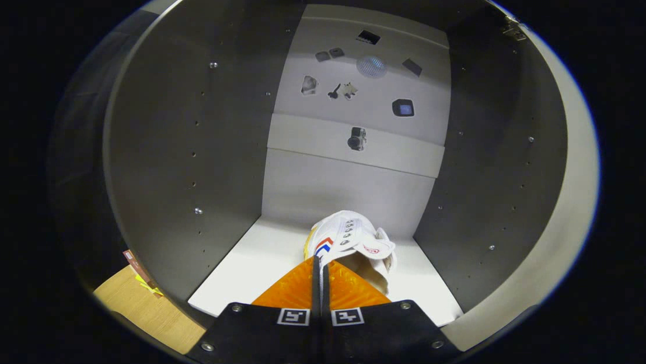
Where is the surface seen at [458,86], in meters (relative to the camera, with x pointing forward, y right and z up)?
(0.275, 0.283, 0.225)

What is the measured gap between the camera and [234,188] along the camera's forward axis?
0.836ft

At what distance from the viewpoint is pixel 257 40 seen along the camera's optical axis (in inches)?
7.29

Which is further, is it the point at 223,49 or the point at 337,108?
the point at 337,108

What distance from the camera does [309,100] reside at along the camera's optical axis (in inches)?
13.11

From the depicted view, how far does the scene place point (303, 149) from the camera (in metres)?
0.353

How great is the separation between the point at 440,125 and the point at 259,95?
351 millimetres

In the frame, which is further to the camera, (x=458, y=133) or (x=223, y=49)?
(x=458, y=133)

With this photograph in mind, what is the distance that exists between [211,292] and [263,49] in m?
0.392

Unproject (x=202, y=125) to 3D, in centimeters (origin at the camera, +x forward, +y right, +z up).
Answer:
(15.5, -12.0, 6.4)

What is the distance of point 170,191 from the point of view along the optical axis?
12.8cm

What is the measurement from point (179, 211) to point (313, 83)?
0.332 m

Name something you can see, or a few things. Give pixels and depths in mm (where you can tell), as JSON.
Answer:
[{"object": "pale back wall", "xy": [352, 194], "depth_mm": 373}, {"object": "white floor panel", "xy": [253, 265], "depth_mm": 235}, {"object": "light wooden floor", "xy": [141, 305]}, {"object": "open grey shoe cabinet", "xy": [177, 153], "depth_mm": 129}]

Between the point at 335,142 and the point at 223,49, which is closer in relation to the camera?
the point at 223,49

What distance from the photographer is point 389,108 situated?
33.0 cm

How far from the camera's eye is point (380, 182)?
0.364 metres

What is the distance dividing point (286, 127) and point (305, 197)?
0.532 feet

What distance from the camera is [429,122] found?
329 millimetres
